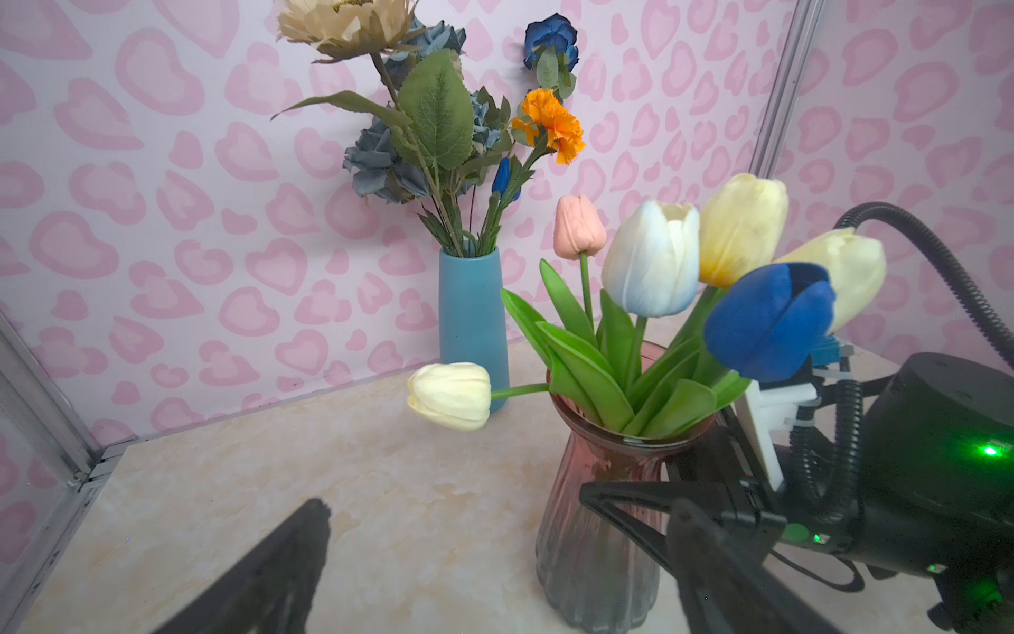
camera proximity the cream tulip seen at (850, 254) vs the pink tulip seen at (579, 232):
the cream tulip
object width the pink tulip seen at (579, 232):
32 millimeters
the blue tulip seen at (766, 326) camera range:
137 millimeters
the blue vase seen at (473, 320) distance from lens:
427 millimeters
